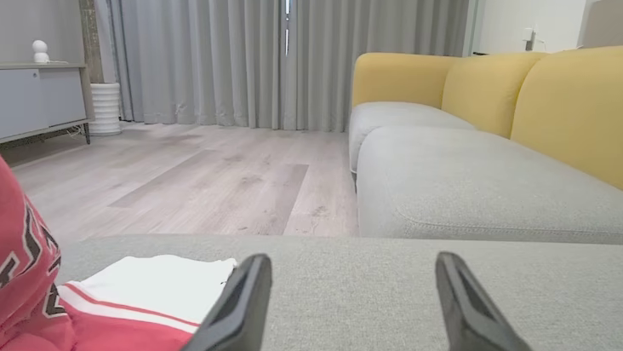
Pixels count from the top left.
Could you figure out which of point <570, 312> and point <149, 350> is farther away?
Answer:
Point <570, 312> is the farther one.
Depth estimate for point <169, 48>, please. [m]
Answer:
3.75 m or so.
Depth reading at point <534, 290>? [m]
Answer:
Point <534, 290> sits about 0.35 m away.
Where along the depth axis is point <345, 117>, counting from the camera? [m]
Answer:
I'd estimate 3.77 m.
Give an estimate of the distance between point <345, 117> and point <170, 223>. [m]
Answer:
Looks like 2.47 m.
